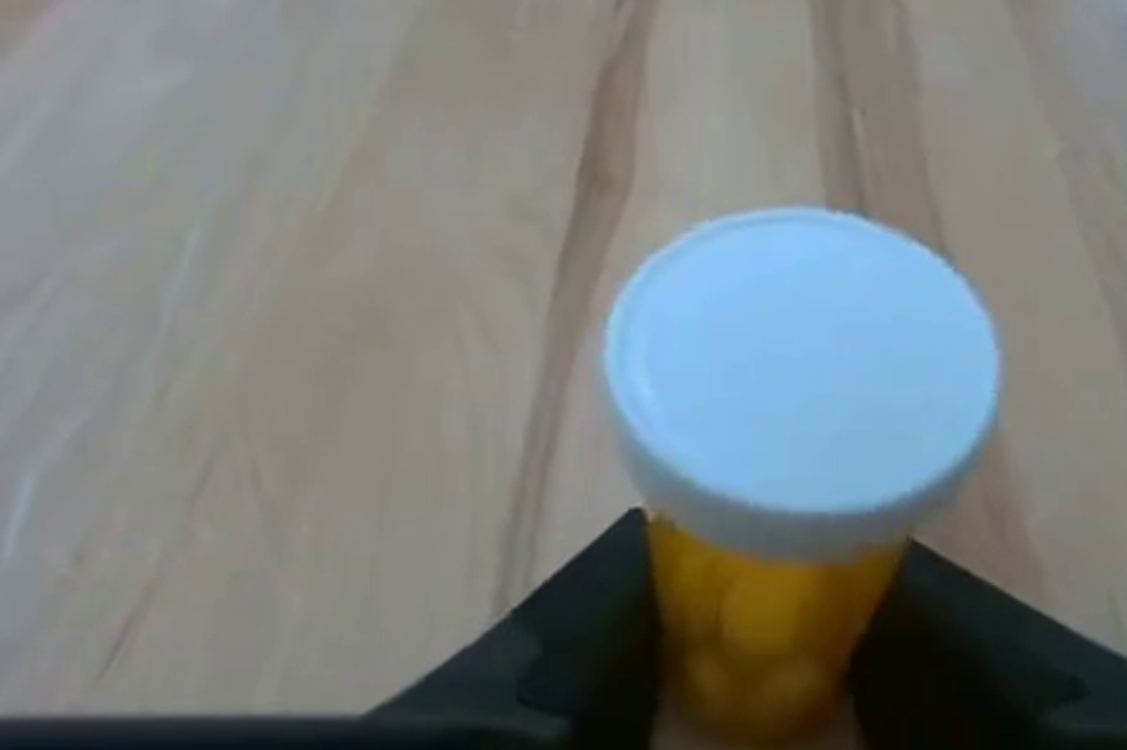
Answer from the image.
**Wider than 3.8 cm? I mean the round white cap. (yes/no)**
no

